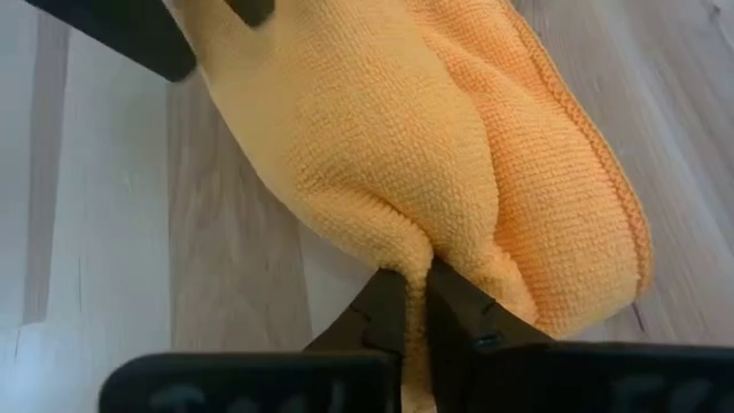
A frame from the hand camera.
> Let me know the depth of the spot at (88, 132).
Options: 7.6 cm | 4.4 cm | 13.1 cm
13.1 cm
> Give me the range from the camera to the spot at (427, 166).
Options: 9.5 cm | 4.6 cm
9.5 cm
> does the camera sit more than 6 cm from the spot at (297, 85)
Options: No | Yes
Yes
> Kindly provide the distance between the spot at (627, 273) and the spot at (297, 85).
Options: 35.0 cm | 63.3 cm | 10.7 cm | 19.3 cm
10.7 cm
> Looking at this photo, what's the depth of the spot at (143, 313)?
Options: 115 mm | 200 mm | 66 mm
115 mm
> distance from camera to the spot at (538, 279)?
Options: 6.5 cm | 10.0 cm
10.0 cm
